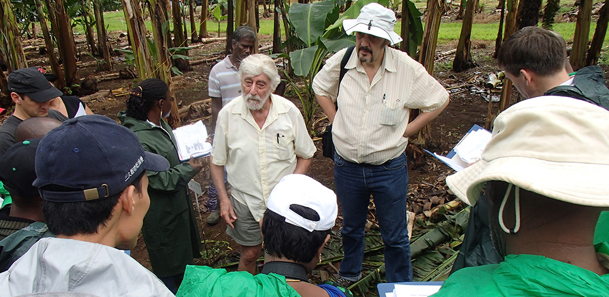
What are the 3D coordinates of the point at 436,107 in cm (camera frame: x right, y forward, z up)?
(95, 268, 29)

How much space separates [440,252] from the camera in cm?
336

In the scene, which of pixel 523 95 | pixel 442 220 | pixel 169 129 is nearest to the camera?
pixel 523 95

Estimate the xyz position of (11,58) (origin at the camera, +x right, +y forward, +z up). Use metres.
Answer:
(-4.64, 5.92, 1.43)

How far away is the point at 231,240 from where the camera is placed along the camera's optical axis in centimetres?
384

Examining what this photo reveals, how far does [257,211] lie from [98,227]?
1449 millimetres

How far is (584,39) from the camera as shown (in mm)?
5688

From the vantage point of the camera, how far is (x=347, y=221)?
115 inches

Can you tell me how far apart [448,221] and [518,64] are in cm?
196

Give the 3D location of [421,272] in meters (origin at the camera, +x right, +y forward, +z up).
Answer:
(0.97, 3.12, -1.04)

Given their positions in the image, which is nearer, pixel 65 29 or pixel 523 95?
pixel 523 95

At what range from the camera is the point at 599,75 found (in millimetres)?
2150

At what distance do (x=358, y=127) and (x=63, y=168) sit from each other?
73.8 inches

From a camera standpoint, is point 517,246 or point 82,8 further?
point 82,8

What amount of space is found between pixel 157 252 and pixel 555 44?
2807 mm

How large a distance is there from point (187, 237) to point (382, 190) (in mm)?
1476

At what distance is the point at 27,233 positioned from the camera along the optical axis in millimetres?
1641

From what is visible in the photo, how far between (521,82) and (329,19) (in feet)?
11.0

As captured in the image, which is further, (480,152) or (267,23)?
(267,23)

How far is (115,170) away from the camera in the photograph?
1240mm

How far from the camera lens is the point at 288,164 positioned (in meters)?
2.70

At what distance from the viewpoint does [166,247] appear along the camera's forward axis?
2.68 metres

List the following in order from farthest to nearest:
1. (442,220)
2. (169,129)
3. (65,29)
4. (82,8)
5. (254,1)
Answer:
(82,8) > (65,29) > (254,1) > (442,220) > (169,129)
